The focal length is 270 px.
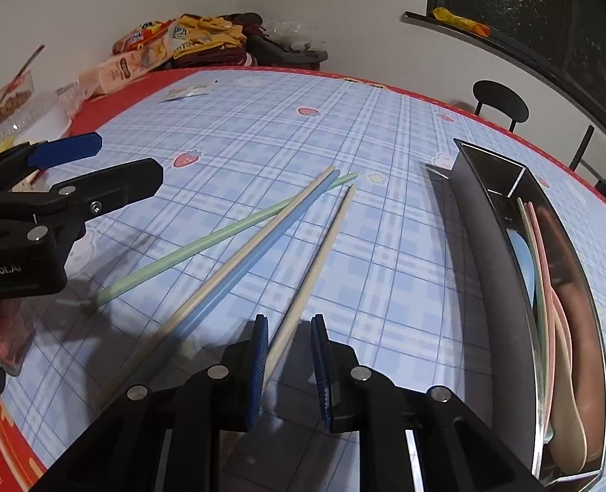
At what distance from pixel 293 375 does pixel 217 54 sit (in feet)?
2.63

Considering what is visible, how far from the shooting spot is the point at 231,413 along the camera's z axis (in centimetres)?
6.2

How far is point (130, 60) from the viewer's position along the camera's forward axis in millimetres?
446

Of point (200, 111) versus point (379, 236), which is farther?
point (200, 111)

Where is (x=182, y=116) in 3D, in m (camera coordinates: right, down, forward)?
(-0.155, -0.171, 0.294)

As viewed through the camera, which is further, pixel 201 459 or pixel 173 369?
pixel 173 369

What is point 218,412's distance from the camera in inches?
2.40

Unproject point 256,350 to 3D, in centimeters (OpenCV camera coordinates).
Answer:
(-1.7, 3.9, 9.3)

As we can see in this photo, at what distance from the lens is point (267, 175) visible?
0.689 feet

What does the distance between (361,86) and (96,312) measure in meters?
0.47

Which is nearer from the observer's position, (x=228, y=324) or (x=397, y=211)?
(x=228, y=324)

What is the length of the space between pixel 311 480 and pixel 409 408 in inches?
2.53

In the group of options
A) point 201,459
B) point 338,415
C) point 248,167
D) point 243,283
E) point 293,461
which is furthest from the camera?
point 248,167

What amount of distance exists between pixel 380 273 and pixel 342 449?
0.330 feet

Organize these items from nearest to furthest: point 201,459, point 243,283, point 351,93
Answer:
point 201,459 → point 243,283 → point 351,93

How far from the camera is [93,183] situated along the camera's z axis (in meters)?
0.08

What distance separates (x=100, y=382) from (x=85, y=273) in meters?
0.08

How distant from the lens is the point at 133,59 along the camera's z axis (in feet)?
1.48

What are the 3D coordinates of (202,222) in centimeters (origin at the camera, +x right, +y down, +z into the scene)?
(-6.9, -1.6, 17.4)

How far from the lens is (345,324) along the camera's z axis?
0.438ft

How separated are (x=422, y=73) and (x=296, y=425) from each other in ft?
4.10

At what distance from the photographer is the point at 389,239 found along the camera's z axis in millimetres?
172

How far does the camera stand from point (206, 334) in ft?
0.41
